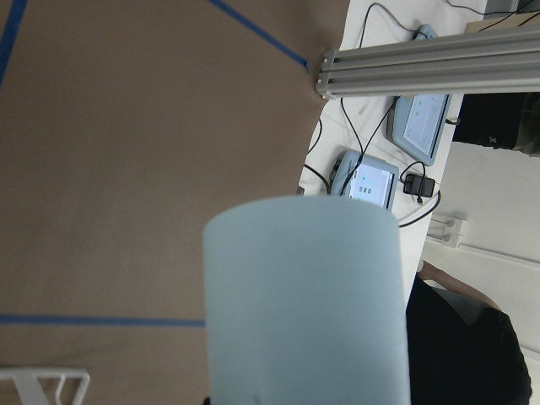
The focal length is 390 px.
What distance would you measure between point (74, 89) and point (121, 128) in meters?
0.057

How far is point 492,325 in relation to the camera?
4.182 feet

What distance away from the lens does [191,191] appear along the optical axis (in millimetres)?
481

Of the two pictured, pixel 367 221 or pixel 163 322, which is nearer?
pixel 367 221

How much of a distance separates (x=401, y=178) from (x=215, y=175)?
2.006ft

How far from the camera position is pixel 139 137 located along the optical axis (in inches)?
16.80

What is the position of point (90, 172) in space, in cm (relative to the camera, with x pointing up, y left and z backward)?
(2.9, 18.5, -39.9)

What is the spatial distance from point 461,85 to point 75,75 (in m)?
0.406

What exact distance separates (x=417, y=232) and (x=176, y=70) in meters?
0.876

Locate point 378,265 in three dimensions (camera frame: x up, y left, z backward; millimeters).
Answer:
(-18, -31, -111)

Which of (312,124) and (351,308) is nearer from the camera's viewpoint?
(351,308)

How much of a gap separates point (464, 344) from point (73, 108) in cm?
131.7

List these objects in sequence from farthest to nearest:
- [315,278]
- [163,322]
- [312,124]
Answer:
1. [312,124]
2. [163,322]
3. [315,278]

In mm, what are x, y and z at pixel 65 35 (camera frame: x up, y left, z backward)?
(155, 192, -364)

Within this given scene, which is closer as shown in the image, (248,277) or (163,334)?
(248,277)

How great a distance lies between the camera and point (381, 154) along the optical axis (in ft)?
3.030

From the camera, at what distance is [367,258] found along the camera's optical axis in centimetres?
10.9

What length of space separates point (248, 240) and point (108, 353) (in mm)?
414

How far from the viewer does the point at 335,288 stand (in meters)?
0.103

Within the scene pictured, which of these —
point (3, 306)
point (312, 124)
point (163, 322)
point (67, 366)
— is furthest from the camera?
point (312, 124)

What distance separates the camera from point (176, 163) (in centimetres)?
46.1

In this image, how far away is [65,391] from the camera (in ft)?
1.367

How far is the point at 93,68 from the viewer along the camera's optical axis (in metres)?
0.384
